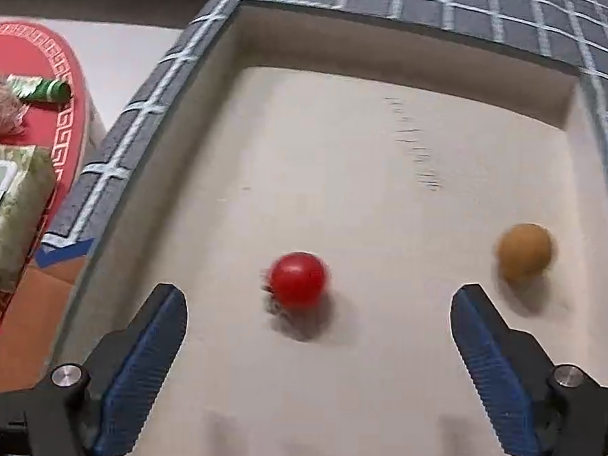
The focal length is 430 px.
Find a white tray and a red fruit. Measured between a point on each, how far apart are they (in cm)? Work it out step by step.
White tray: at (383, 134), depth: about 21.5 cm
Red fruit: at (298, 280), depth: about 14.9 cm
Gap in the image plane: about 7.1 cm
Depth gap = 21.5 - 14.9 = 6.6 cm
Straight-line distance = sqrt(gap in the image plane^2 + depth gap^2) = sqrt(7.1^2 + 6.6^2) = 9.7 cm
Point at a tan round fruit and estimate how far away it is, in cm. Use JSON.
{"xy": [525, 252], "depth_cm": 15.6}
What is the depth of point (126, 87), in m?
1.015
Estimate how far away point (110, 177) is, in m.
0.188
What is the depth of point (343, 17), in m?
0.228
